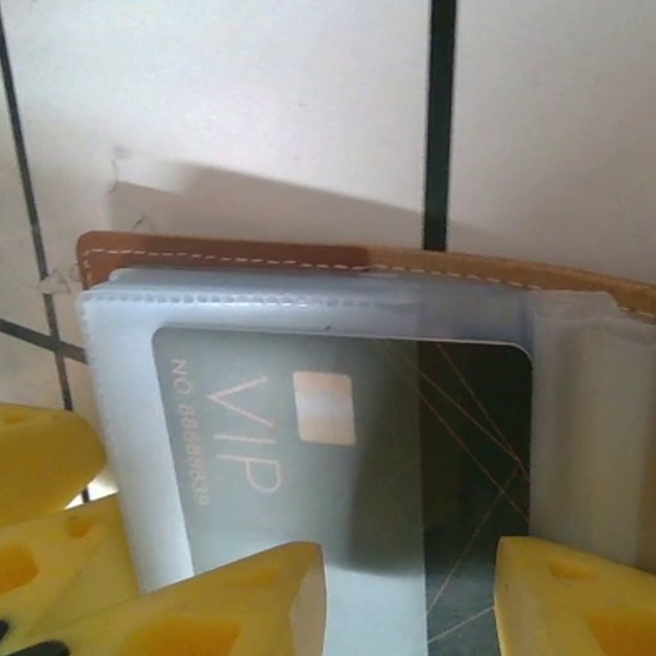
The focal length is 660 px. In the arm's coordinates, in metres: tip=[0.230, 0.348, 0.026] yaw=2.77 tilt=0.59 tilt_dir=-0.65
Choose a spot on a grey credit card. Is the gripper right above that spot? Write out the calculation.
Grey credit card: at (377, 450)
Going straight down, the gripper lands at: (418, 568)
Error right in the picture ≈ -0.005 m
Error up in the picture ≈ 0.018 m
Picture right, in the arm's axes = (cos(yaw), sin(yaw)) = (cos(2.77), sin(2.77)) = (-0.932, 0.363)
Picture up, in the arm's axes = (-sin(yaw), cos(yaw)) = (-0.363, -0.932)
Move = error right × picture right + error up × picture up = -0.005 × (-0.932, 0.363) + 0.018 × (-0.363, -0.932) = (-0.002, -0.019) m
Target = tip + move = (0.230, 0.348) + (-0.002, -0.019) = (0.228, 0.329) m
Length of the move = √((-0.002)² + (-0.019)²) = 0.019 m
Lined up (within 0.02 m)? 0.019 < 0.02, so yes
